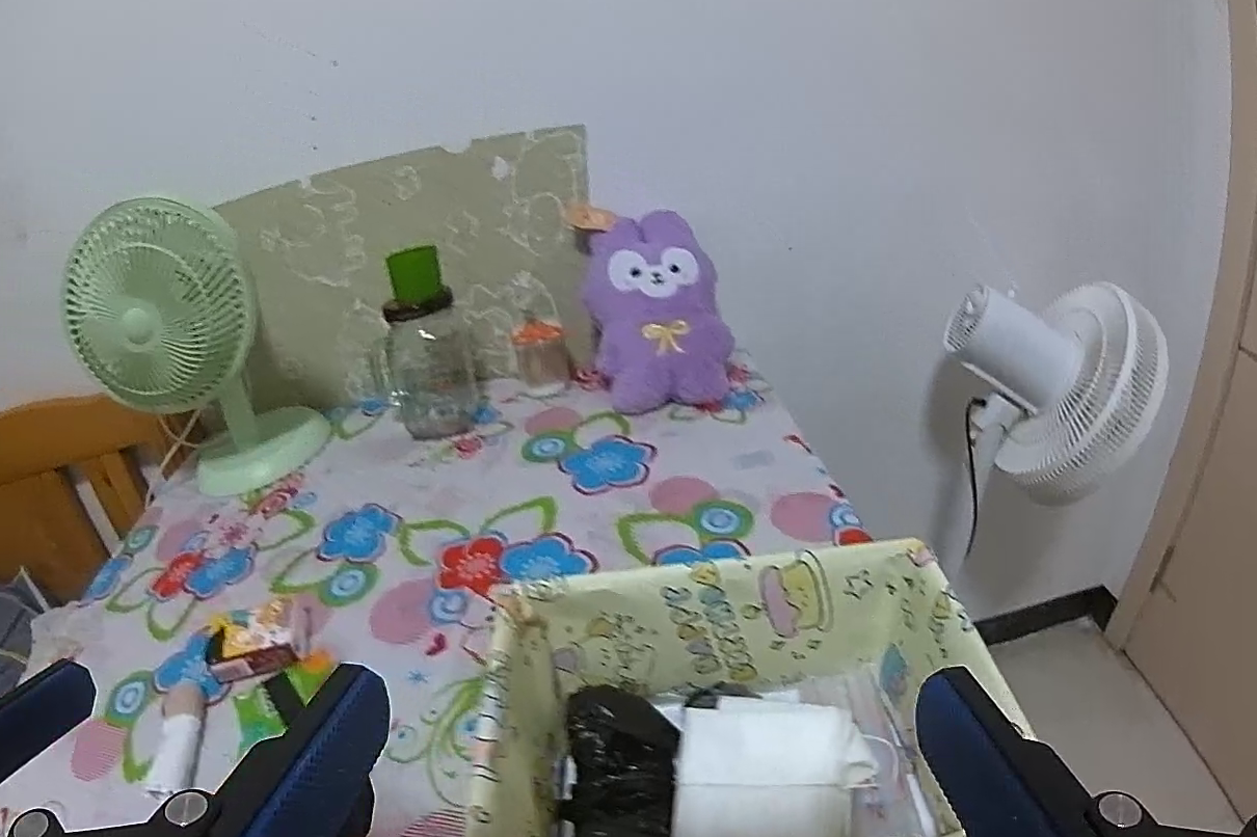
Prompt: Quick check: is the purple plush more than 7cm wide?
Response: Yes

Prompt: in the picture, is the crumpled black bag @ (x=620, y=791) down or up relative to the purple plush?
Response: down

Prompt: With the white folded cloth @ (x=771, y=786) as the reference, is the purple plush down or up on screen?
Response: up

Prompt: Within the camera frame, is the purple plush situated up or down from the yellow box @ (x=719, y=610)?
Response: up

